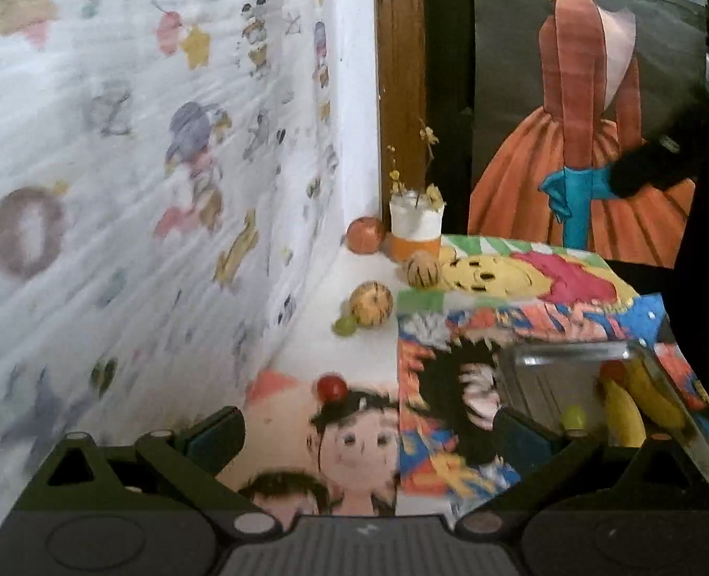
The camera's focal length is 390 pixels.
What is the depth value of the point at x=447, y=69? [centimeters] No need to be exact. Around 72 centimeters
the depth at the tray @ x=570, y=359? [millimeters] Around 382 millimeters
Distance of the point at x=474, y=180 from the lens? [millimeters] Around 829 millimeters
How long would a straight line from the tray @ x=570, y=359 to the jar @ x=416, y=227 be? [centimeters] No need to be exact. Around 29 centimeters
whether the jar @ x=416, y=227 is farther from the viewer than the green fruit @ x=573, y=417 Yes
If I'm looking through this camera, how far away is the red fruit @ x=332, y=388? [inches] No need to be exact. Around 14 inches
